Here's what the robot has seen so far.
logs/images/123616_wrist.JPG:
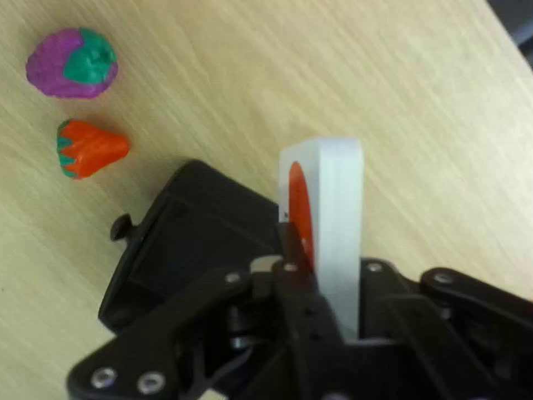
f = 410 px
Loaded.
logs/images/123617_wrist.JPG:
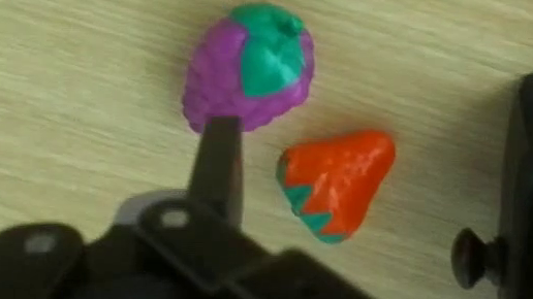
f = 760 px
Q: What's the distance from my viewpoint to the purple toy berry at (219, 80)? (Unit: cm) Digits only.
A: 29.5
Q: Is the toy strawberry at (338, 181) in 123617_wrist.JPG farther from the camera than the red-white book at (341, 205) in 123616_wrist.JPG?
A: yes
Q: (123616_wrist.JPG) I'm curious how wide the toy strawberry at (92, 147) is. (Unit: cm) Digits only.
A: 4.5
